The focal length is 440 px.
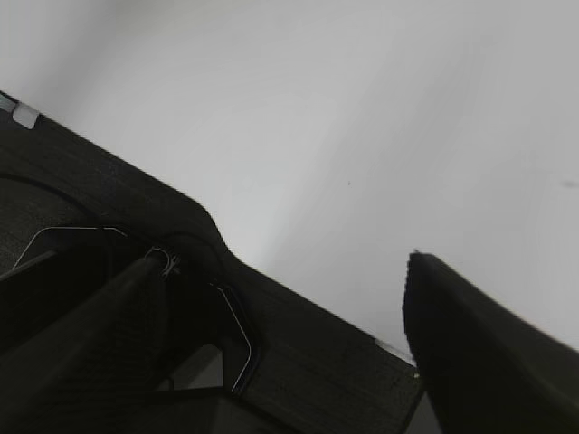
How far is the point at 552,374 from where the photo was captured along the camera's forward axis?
0.222 feet

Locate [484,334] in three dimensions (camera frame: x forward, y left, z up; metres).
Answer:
(0.081, -0.035, -0.024)

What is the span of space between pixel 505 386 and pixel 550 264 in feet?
1.04

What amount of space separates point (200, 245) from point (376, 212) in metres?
0.77

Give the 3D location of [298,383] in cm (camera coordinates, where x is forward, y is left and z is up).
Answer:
(103.8, -1.5, -42.7)

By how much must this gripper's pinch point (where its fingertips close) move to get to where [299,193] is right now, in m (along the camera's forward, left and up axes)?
(0.235, -0.008, 0.031)

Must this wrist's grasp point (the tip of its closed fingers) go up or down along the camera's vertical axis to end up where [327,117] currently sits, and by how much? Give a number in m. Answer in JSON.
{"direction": "up", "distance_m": 0.093}

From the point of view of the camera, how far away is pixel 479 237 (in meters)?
0.35

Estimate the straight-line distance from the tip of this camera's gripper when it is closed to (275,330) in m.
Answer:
0.98

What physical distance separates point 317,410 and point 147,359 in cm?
103.1

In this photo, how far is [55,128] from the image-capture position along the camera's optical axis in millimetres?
1105

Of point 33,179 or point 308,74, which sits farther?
point 33,179

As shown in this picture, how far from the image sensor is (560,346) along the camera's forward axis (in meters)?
0.08

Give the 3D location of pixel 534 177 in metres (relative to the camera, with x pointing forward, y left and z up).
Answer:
(0.350, -0.190, 0.018)

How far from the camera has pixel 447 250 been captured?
0.35 m

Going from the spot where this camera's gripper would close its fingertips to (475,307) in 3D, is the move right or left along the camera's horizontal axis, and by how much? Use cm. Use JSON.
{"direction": "right", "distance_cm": 3.8}

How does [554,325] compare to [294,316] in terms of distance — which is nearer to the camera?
[554,325]

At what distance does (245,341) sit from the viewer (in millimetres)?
1007

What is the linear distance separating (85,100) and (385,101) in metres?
0.25

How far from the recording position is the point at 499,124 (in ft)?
1.17

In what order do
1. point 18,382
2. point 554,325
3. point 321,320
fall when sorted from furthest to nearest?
1. point 321,320
2. point 554,325
3. point 18,382

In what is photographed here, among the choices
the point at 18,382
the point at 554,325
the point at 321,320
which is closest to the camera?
the point at 18,382

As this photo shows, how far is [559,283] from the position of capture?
341 mm

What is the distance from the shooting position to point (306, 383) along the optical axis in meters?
1.04

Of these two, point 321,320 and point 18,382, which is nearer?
point 18,382

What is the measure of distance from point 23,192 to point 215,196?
0.92 metres

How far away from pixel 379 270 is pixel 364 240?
0.084 feet
